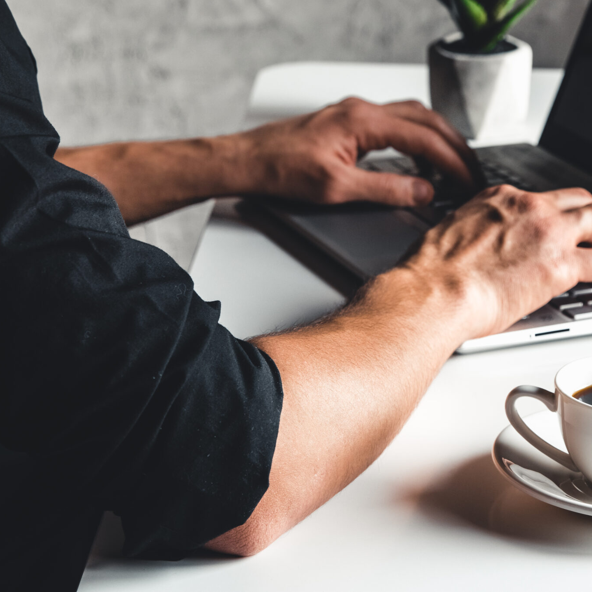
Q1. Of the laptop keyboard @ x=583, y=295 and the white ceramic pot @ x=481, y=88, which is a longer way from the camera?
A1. My answer is the white ceramic pot.

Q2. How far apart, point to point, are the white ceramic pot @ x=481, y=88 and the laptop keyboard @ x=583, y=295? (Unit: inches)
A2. That's roughly 15.4 inches.

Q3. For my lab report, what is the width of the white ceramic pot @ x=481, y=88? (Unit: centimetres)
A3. Looks like 9.0 centimetres.

